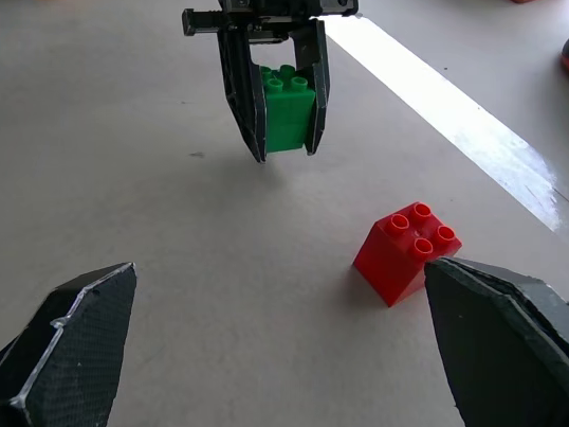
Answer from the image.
Not the length, the width: how wide is the small green studded plastic cube at x=289, y=95? -> about 2.6 cm
What's the depth of the red cube at x=411, y=237 in this frame? -> about 18.8 cm
Compute the real length of the small green studded plastic cube at x=289, y=95. -> about 4.7 cm
